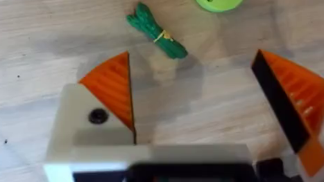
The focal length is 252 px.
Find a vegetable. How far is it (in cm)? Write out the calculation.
Position in the image: (156, 34)
Edge pixels: (134, 10), (182, 58)
Span in the image = sqrt((182 - 134)^2 + (58 - 10)^2) = 68 px
True span: about 10.1 cm
Distance from the camera = focal length * true span / span in the image = 252 * 10.1 / 68 = 37.4 cm
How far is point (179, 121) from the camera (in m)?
0.386
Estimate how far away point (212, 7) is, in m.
0.391
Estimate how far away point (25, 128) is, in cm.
34.9
